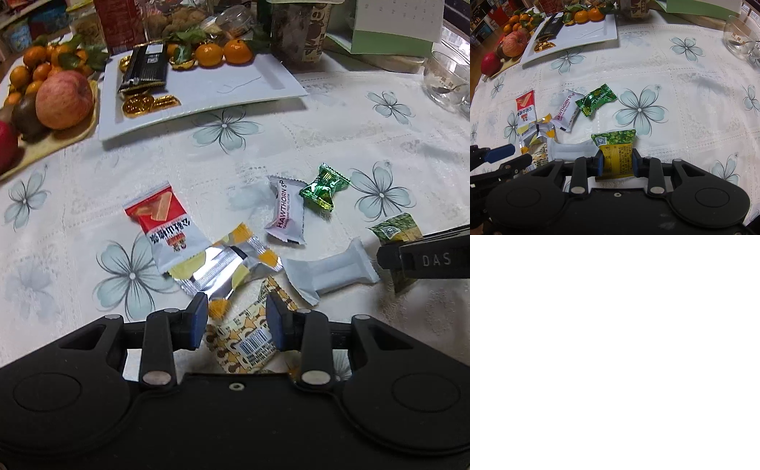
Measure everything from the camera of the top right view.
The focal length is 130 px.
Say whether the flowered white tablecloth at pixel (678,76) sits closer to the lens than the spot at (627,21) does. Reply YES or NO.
YES.
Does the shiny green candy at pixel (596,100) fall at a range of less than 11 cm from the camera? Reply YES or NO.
NO.
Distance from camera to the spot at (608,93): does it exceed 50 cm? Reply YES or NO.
NO.
